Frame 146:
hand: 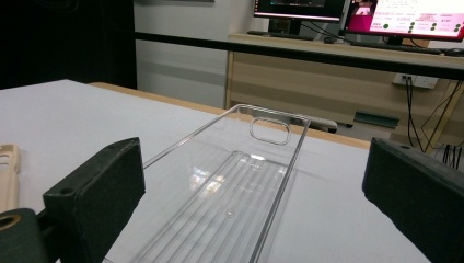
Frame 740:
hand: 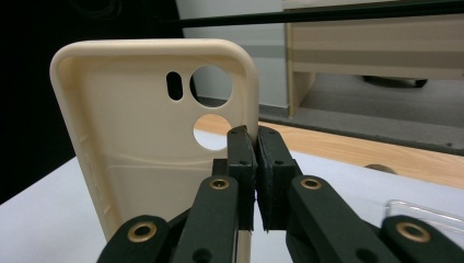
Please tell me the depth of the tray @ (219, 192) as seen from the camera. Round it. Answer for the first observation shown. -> roughly 26 centimeters
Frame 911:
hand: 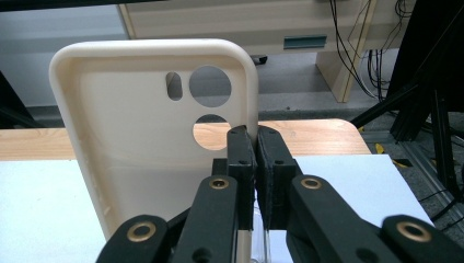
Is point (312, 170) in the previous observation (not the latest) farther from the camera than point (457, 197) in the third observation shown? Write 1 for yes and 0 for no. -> 0
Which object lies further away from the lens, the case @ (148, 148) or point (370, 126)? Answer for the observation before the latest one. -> point (370, 126)
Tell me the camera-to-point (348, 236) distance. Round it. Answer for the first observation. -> roughly 22 centimeters
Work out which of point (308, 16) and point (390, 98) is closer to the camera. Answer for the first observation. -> point (390, 98)
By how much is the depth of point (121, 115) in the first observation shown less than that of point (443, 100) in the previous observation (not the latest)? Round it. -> 104 centimeters
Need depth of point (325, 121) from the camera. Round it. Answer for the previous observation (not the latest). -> roughly 152 centimeters
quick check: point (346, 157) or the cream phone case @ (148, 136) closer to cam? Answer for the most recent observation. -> the cream phone case @ (148, 136)
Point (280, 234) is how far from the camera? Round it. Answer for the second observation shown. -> roughly 29 centimeters
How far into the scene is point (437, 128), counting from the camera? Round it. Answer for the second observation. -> roughly 129 centimeters
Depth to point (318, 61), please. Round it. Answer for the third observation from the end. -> roughly 103 centimeters
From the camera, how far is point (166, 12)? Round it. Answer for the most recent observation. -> roughly 116 centimeters
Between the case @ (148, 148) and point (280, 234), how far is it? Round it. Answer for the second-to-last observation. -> roughly 24 centimeters
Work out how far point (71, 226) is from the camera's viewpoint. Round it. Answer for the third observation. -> roughly 24 centimeters
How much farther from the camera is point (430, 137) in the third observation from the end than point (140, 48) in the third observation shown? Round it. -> 114 centimeters
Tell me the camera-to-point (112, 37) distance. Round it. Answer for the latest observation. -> roughly 123 centimeters
